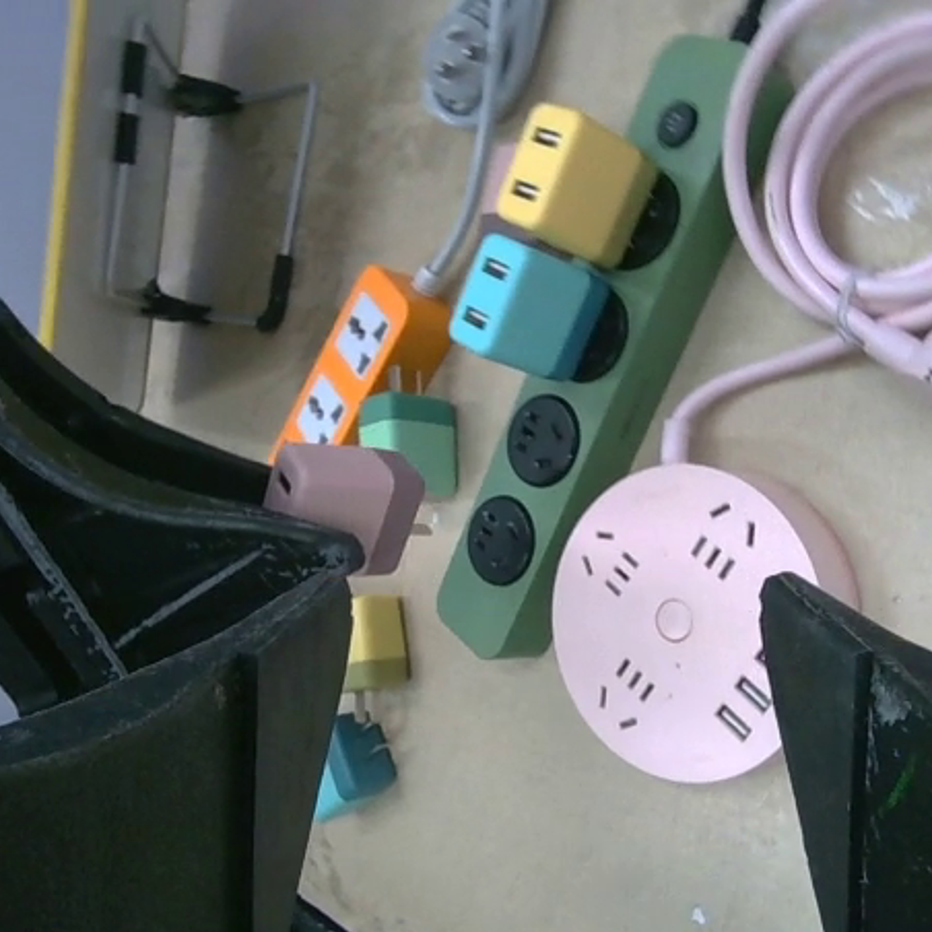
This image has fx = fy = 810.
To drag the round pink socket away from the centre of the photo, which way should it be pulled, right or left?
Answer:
right
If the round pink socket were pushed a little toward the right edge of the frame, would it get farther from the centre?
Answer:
yes
